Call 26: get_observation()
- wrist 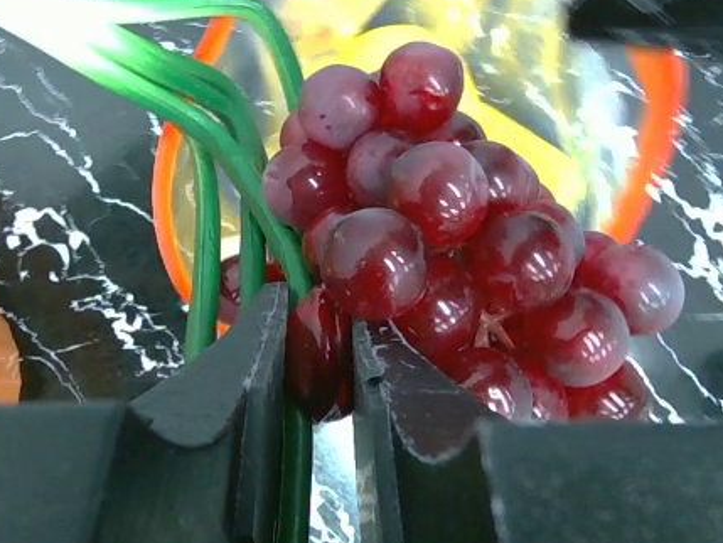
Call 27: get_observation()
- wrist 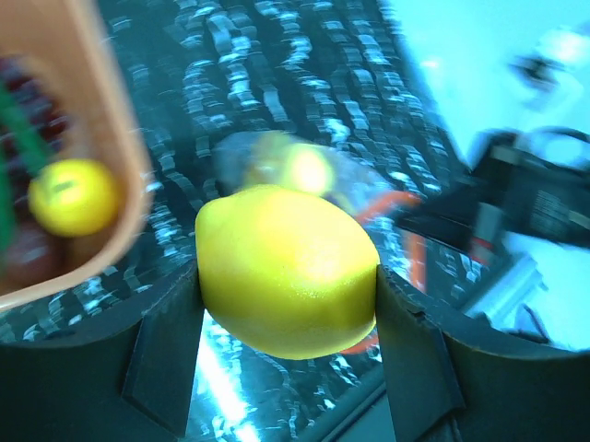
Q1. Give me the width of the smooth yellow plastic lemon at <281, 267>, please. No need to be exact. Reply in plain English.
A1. The physical width of the smooth yellow plastic lemon at <281, 267> comes out to 63 mm.

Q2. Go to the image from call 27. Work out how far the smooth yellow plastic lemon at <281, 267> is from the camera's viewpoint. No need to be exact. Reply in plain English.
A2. From the lens, the smooth yellow plastic lemon at <281, 267> is about 115 mm away.

